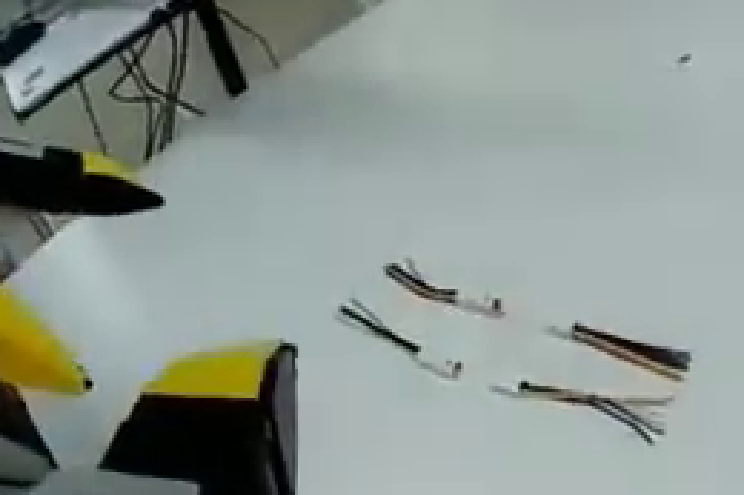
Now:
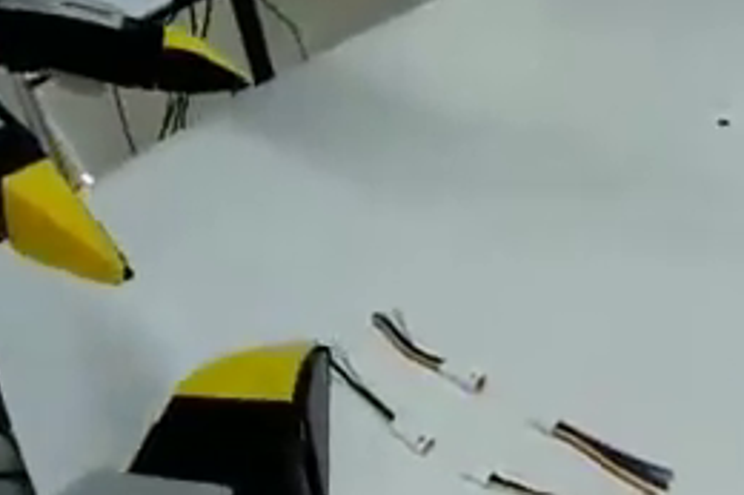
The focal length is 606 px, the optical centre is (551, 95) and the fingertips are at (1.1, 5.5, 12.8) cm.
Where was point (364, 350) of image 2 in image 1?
[381, 298]
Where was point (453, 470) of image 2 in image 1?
[482, 385]
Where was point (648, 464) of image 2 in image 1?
[666, 351]
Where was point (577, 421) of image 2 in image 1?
[592, 324]
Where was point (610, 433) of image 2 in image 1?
[624, 329]
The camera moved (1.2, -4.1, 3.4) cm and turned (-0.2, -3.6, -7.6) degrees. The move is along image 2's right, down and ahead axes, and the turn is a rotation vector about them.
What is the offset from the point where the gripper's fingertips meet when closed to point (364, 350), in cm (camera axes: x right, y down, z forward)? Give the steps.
Match in image 1: (381, 298)
Lens distortion: too large to triangulate
Estimated depth ≈ 33.1 cm
Right of the camera ≈ -11.3 cm
Down from the camera ≈ 15.5 cm
From the fingertips = (right, down, depth) - fingertips = (-11.3, 15.5, 33.1) - (1.1, 5.5, 12.8) = (-12.4, 10.0, 20.3) cm
Between the fingers? no
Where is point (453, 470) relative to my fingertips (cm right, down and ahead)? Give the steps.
Match in image 1: (482, 385)
Lens distortion: too large to triangulate
Estimated depth ≈ 25.8 cm
Right of the camera ≈ -4.9 cm
Down from the camera ≈ 18.8 cm
From the fingertips = (right, down, depth) - fingertips = (-4.9, 18.8, 25.8) - (1.1, 5.5, 12.8) = (-6.0, 13.3, 13.0) cm
Between the fingers? no
